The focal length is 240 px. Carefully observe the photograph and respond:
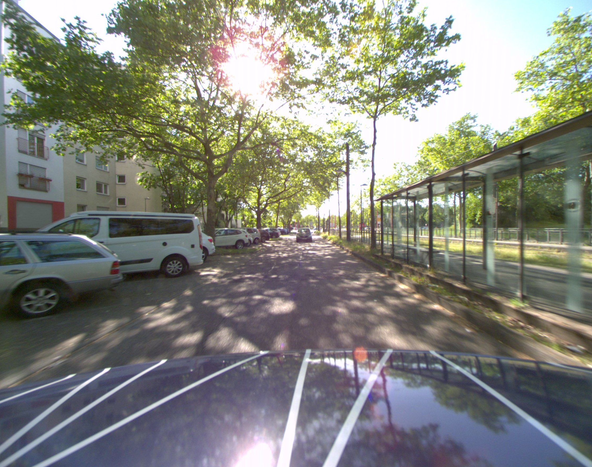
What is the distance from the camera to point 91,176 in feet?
87.1

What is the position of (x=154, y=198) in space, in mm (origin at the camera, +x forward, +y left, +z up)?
(31050, 17580, 4348)

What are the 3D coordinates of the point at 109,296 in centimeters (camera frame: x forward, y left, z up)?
(536, 393, -134)

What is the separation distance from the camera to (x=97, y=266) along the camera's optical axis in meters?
5.01

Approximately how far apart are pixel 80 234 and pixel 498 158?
949 cm

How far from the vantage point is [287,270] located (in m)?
9.70

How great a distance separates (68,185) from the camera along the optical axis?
23841 millimetres

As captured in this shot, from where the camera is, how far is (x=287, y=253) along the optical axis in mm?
15868

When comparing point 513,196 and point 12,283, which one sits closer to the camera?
point 12,283

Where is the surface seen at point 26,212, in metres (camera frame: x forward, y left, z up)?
(19.92, 20.87, 1.68)

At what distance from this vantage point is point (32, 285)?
442 cm

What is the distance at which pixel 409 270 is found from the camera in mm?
7141

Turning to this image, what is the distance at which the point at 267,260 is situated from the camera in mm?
12824

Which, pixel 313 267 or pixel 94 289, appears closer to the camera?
pixel 94 289

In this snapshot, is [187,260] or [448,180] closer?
[448,180]

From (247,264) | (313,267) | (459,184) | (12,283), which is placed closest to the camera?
(12,283)

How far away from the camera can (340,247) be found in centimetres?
1764

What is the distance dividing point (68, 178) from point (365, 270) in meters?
28.9

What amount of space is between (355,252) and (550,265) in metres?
7.76

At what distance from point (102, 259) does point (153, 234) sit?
1542 mm

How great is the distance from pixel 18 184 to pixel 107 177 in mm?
9821

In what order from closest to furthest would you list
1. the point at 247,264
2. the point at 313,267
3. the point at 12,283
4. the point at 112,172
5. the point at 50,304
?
the point at 12,283
the point at 50,304
the point at 313,267
the point at 247,264
the point at 112,172

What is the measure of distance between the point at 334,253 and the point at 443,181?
9.86 meters
